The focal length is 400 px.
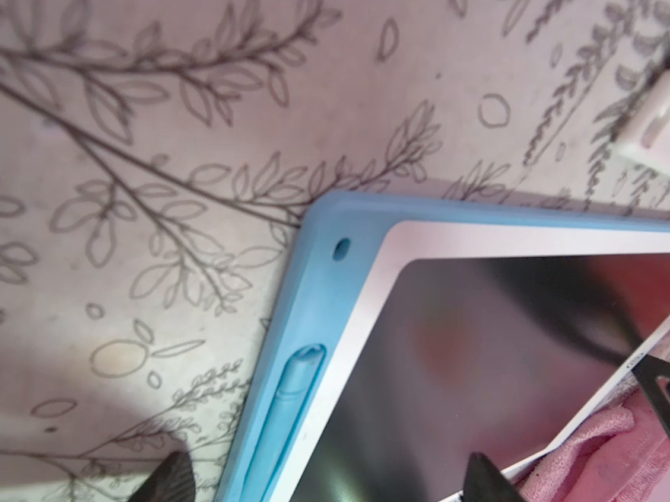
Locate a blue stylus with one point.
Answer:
(291, 413)

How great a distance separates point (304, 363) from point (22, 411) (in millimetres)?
51

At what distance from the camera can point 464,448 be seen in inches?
7.45

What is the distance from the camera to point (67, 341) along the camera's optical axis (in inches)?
2.55

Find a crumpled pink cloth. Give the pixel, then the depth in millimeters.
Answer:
(600, 452), 352 millimeters

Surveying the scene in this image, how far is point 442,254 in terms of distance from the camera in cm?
8.8

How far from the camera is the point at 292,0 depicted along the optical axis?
0.164 ft

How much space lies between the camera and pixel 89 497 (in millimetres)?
91

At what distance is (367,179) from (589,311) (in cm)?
12.9

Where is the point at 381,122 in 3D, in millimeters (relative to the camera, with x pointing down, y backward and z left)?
(-20, -67, -8)

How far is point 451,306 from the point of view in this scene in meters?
0.103

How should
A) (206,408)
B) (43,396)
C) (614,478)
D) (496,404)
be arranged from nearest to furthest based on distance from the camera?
(43,396) → (206,408) → (496,404) → (614,478)

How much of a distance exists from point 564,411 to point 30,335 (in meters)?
0.278

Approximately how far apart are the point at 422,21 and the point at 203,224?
4.5cm

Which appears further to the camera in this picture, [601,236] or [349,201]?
[601,236]

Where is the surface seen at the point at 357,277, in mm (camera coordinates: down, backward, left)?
(5, -81, -5)

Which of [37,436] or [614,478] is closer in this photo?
[37,436]

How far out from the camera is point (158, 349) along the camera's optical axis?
2.93 inches

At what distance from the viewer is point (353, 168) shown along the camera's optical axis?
0.230 ft
